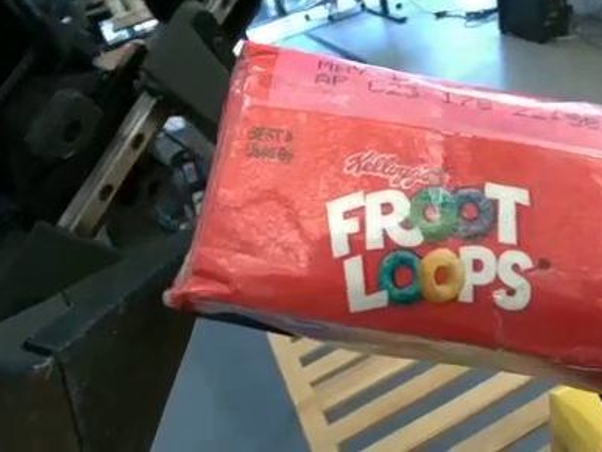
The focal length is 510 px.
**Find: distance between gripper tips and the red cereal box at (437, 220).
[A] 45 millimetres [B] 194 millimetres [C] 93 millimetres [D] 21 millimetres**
A

